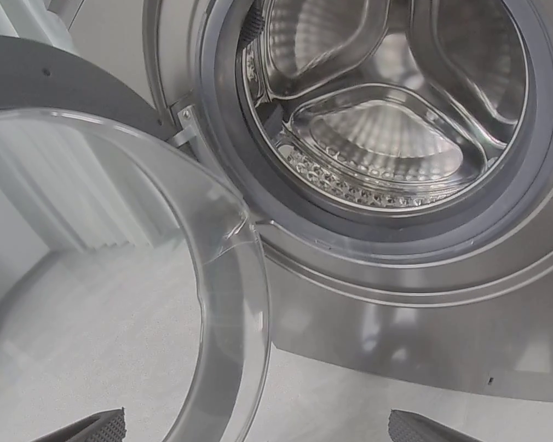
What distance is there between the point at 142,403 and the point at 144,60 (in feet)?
2.57

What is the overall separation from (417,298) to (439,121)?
1.016 feet

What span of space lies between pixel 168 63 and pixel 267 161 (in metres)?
0.16

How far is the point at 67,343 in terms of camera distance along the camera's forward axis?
1041mm

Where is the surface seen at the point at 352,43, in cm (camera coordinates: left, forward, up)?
(-12.7, 43.9, 29.6)

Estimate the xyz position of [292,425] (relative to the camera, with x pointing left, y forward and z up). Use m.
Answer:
(-0.037, 0.452, -0.381)

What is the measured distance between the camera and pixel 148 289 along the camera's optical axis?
1.14 m

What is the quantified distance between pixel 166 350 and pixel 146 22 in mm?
821

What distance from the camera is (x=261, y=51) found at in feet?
1.72

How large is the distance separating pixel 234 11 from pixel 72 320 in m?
1.58

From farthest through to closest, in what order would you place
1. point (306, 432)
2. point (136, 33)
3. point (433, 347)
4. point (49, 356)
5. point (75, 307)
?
1. point (75, 307)
2. point (49, 356)
3. point (306, 432)
4. point (433, 347)
5. point (136, 33)

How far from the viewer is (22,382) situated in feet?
3.01

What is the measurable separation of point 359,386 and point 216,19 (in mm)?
584

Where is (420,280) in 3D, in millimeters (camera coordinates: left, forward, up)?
(-161, 297, -62)

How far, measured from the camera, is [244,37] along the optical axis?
10.73 inches

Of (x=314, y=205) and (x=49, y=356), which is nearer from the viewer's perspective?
(x=314, y=205)

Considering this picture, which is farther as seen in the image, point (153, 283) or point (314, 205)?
point (153, 283)

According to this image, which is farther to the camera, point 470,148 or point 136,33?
point 470,148

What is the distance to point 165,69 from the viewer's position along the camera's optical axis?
0.949ft

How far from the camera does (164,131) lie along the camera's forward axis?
30.7 centimetres

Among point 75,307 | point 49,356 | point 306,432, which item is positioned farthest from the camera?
point 75,307

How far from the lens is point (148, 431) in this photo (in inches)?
21.03

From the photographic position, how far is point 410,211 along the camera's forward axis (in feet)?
1.07
